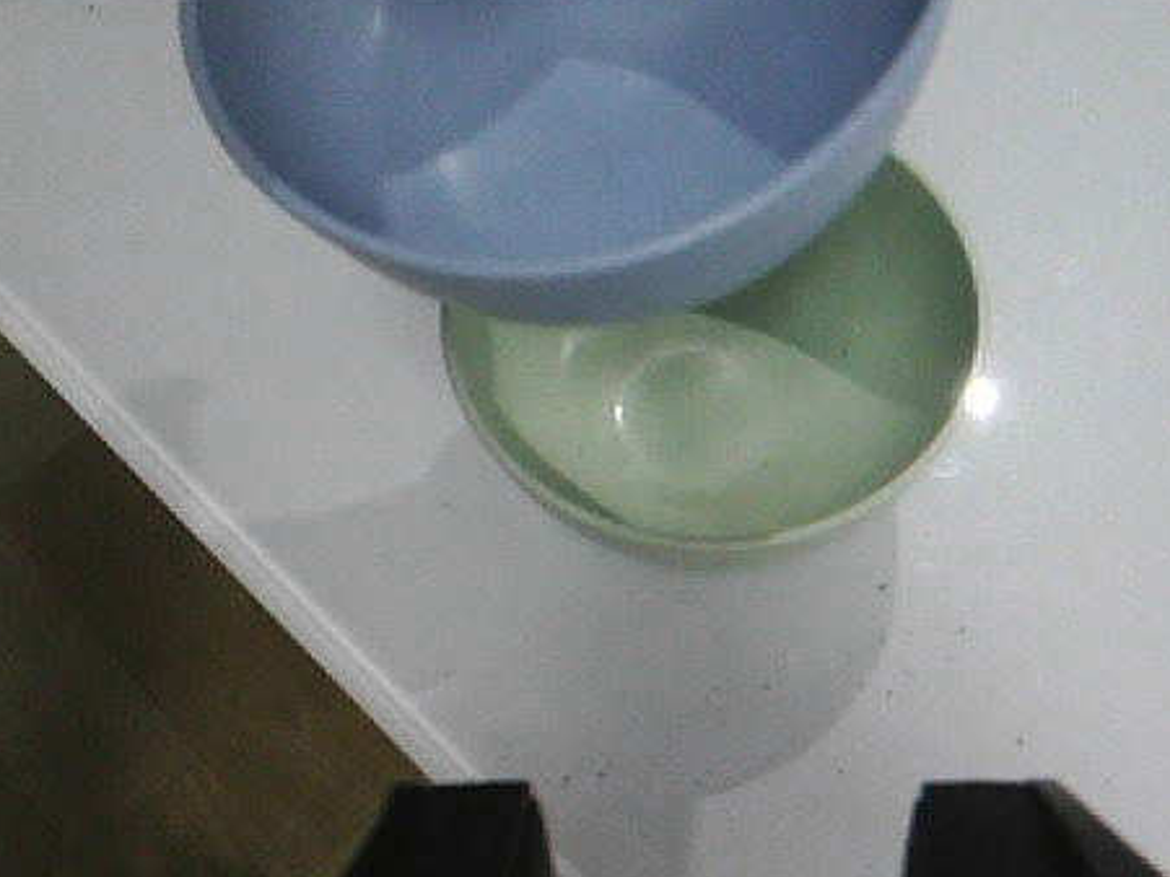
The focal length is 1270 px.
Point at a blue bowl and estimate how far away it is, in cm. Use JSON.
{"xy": [546, 131], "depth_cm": 29.2}
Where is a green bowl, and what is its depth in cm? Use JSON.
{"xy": [743, 424], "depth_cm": 35.3}
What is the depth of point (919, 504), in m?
0.358
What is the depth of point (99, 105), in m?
0.417
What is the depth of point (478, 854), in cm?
9.6
